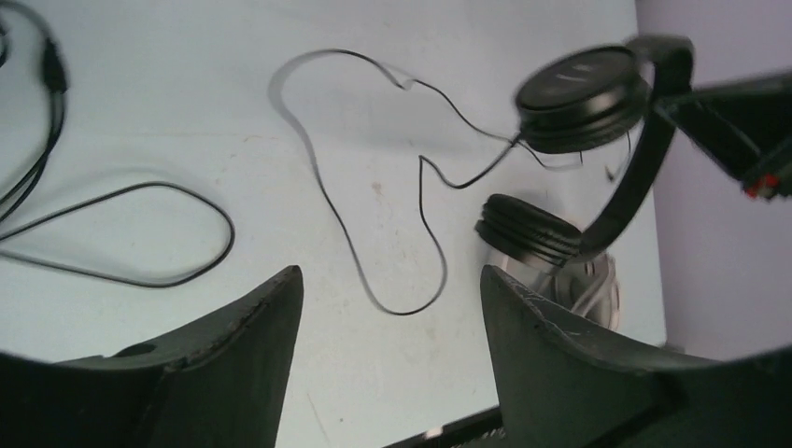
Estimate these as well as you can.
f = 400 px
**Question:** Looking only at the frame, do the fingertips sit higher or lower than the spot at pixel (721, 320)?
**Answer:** In the frame, the fingertips appear higher than the spot at pixel (721, 320).

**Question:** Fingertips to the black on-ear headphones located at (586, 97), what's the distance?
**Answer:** I estimate 13.4 cm.

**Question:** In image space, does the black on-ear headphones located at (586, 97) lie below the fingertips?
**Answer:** No.

